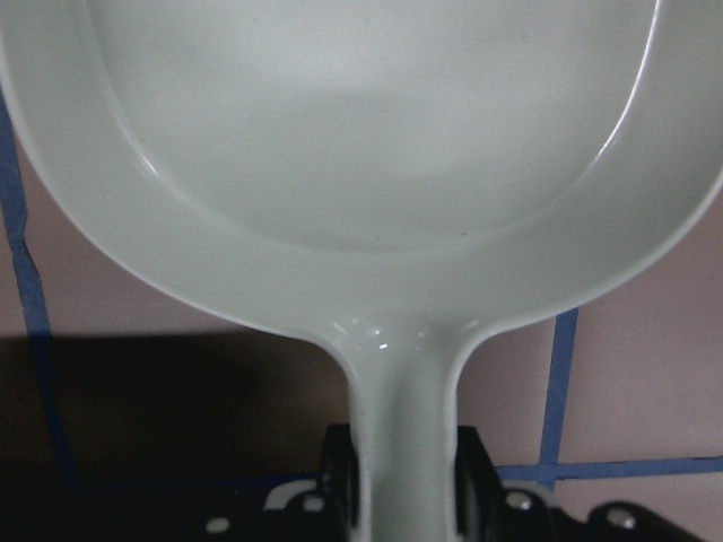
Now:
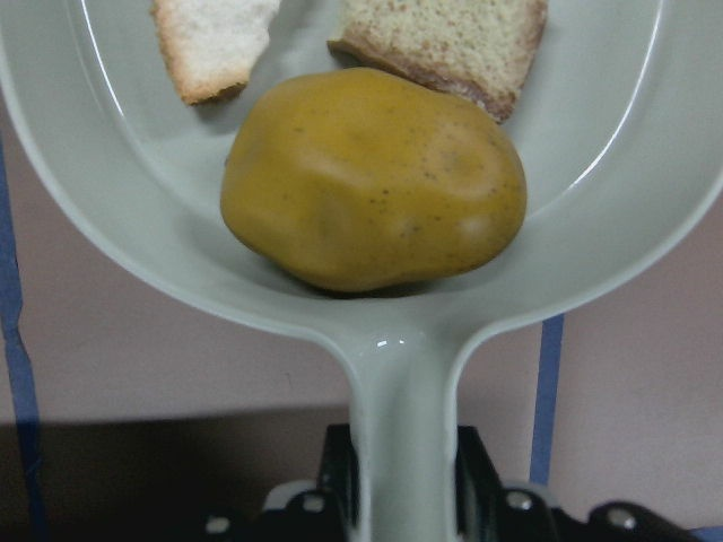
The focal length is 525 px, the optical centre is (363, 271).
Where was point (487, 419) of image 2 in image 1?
[503, 340]
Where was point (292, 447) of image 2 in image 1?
[303, 365]
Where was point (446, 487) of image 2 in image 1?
moved
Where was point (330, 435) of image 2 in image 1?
on the gripper
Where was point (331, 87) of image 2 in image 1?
out of view
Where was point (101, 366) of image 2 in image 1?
[109, 280]
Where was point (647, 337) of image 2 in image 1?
[676, 257]
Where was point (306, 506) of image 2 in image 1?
on the gripper
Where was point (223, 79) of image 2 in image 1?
out of view
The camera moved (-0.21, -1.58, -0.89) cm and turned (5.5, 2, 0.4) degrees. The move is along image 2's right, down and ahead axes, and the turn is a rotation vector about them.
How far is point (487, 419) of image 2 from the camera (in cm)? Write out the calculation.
Same point in image 1: (503, 340)
Lens distortion: small
Without the rotation = (503, 340) rotated by (-5.5, -2, -0.4) degrees = (486, 390)
Parallax in y = 390 - 419 = -29 px
Pixels from centre = 390 - 271 = 119 px
Depth = (focal length × move down - pixels from centre × move ahead) / parallax = (525 × (-1.58) - 119 × (-0.89)) / (-29) = (-829.5 - (-105.91)) / (-29) = -723.59 / (-29) = 25.0 cm
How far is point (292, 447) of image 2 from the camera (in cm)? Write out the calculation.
Same point in image 1: (303, 365)
Lens distortion: small
Without the rotation = (303, 365) rotated by (-5.5, -2, -0.4) degrees = (284, 419)
Parallax in y = 419 - 447 = -28 px
Pixels from centre = 419 - 271 = 148 px
Depth = (focal length × move down - pixels from centre × move ahead) / parallax = (525 × (-1.58) - 148 × (-0.89)) / (-28) = (-829.5 - (-131.72)) / (-28) = -697.78 / (-28) = 24.9 cm
